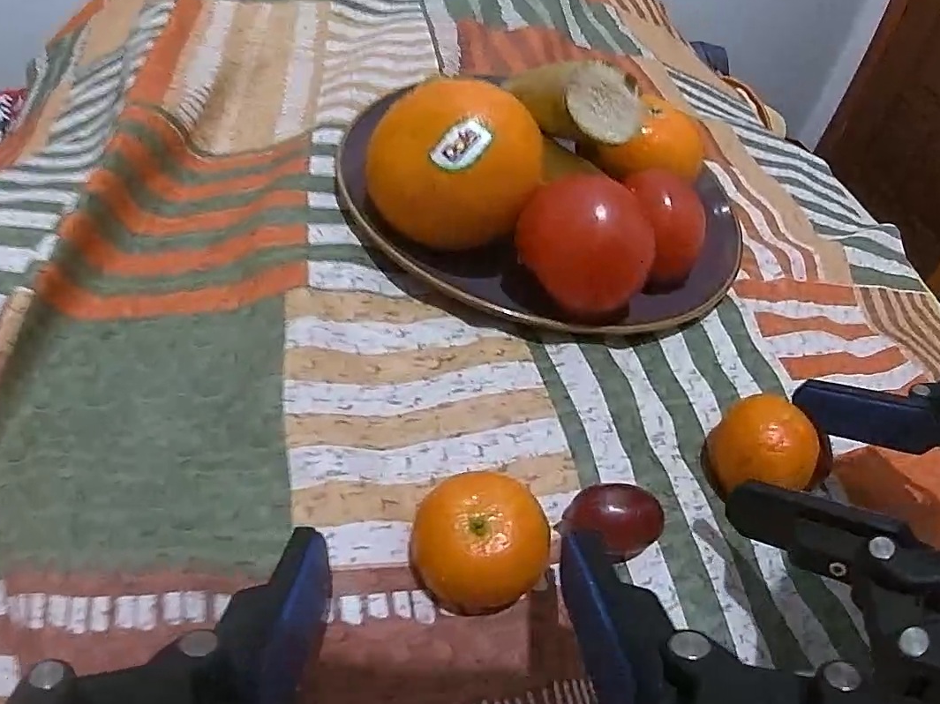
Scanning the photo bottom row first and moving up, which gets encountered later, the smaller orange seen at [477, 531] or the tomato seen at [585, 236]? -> the tomato
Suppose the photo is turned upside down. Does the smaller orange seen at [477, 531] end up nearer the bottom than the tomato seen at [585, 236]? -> no
